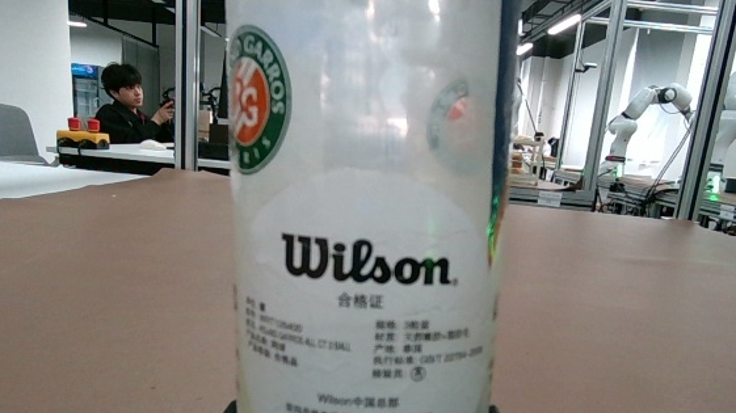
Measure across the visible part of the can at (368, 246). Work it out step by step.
Physical size ~ 5.5 cm
Edge pixels: (236, 246), (497, 246)
Size in the image = 497 - 236 = 261 px
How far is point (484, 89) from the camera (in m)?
0.098
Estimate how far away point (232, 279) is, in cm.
41.9
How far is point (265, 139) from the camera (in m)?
0.097
